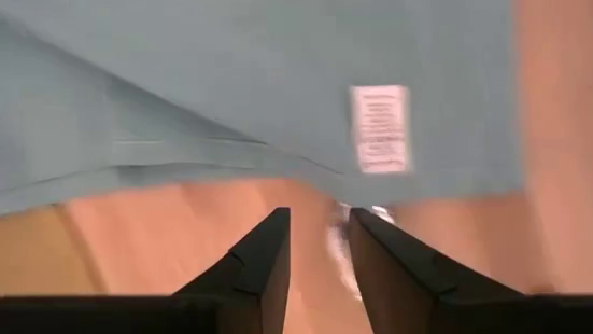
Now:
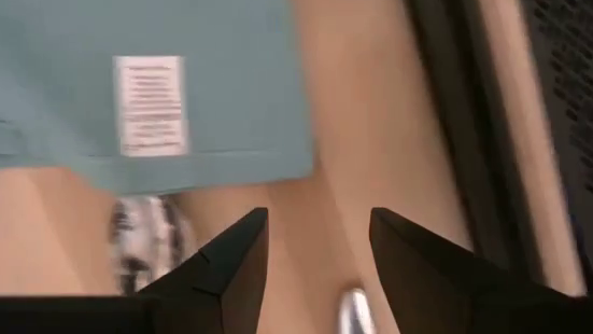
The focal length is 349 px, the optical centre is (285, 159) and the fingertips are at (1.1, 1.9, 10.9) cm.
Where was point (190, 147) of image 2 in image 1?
[412, 165]
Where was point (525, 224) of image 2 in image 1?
out of view
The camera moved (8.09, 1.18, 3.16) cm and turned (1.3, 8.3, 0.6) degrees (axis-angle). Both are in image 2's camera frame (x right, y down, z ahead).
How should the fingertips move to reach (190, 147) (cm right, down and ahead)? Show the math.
In image 1: (412, 165)
Lens distortion: small
Corrected for the turn = (412, 165) rotated by (-1.3, -8.3, -0.6) degrees = (357, 172)
Parallax in x = 357 - 190 = 167 px
Pixels from centre = 357 - 285 = 72 px
Depth = (focal length * move right - pixels from centre * move ahead) / parallax = (349 * 8.09 - 72 * 3.16) / 167 = (2823.41 - 227.52) / 167 = 2595.89 / 167 = 15.5 cm
Right of the camera = (x - centre x) * depth / focal length = (190 - 285) * 15.5 / 349 = -4.2 cm
Down from the camera = (y - centre y) * depth / focal length = (147 - 159) * 15.5 / 349 = -0.5 cm
From the fingertips = (right, down, depth) - fingertips = (-4.2, -0.5, 15.5) - (1.1, 1.9, 10.9) = (-5.3, -2.4, 4.6) cm
Is that point where the fingertips would close? no
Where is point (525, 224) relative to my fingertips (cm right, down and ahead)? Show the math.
In image 1: out of view, so can't triangulate
Estimated depth ≈ 14.6 cm
Right of the camera = (x - centre x) * depth / focal length = (525 - 285) * 14.6 / 349 = 10.0 cm
Down from the camera = (y - centre y) * depth / focal length = (224 - 159) * 14.6 / 349 = 2.7 cm
From the fingertips = (right, down, depth) - fingertips = (10.0, 2.7, 14.6) - (1.1, 1.9, 10.9) = (8.9, 0.8, 3.7) cm
Is that point where the fingertips would close? no
